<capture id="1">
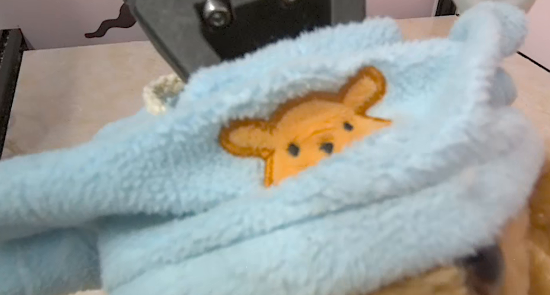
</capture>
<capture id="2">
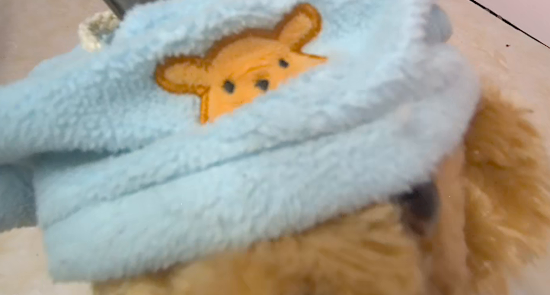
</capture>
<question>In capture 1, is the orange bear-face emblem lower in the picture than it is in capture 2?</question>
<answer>yes</answer>
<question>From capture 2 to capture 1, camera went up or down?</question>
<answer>up</answer>
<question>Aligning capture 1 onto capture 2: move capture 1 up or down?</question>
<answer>up</answer>
